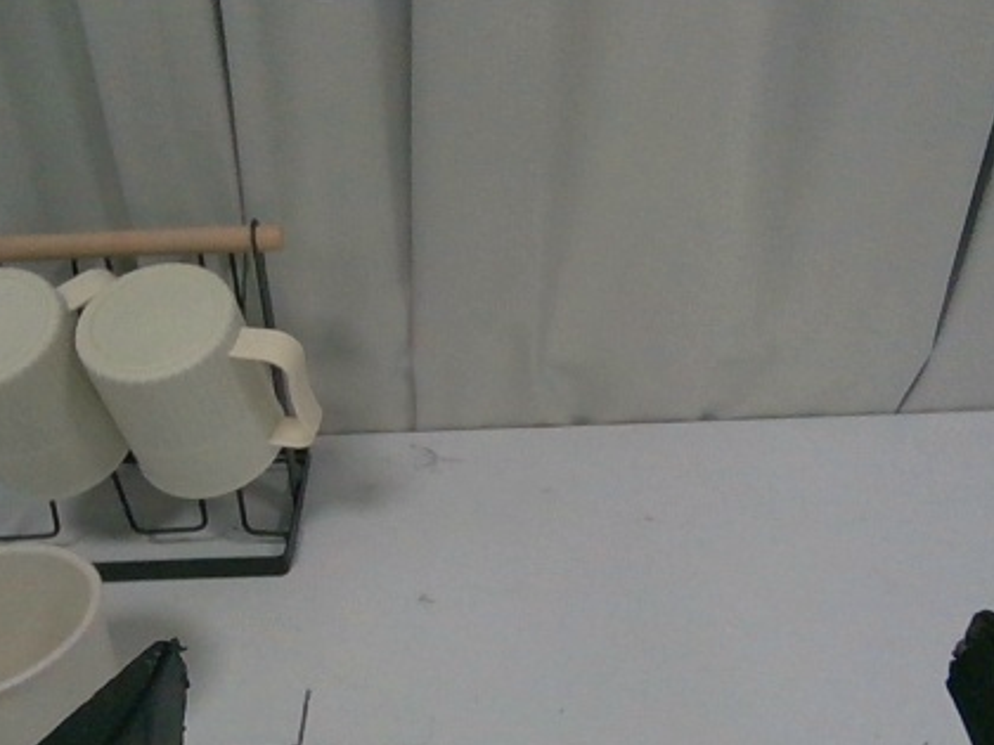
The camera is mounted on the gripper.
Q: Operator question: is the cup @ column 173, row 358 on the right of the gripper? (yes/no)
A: No.
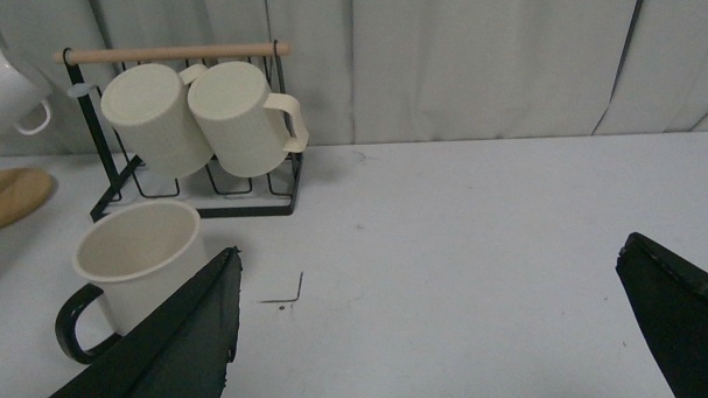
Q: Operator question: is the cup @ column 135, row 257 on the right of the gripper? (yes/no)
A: No.
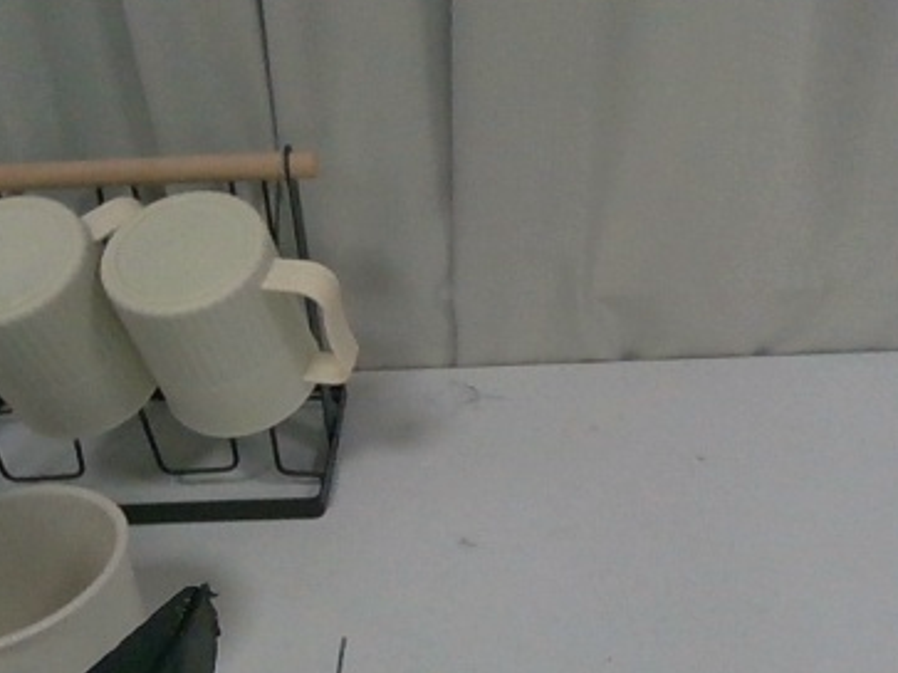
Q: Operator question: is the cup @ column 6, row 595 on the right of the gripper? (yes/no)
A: No.
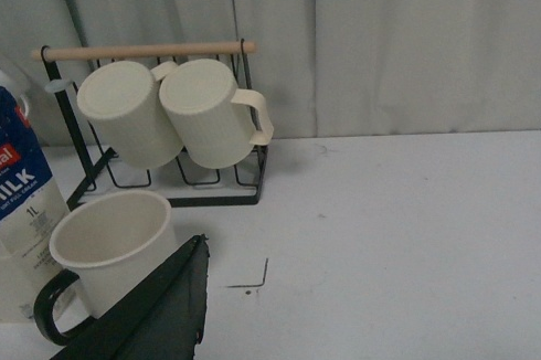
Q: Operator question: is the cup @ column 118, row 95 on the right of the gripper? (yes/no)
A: No.
